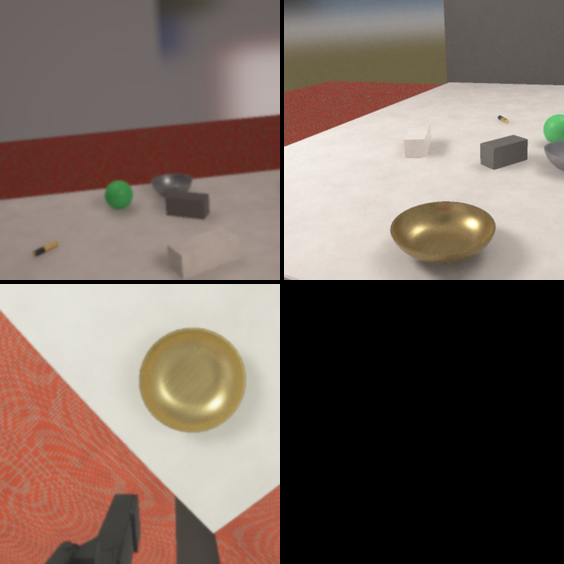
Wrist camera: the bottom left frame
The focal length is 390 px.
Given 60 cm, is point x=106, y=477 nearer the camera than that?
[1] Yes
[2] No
2

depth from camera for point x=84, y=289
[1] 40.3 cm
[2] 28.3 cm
1

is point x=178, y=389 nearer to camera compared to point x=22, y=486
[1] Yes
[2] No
1

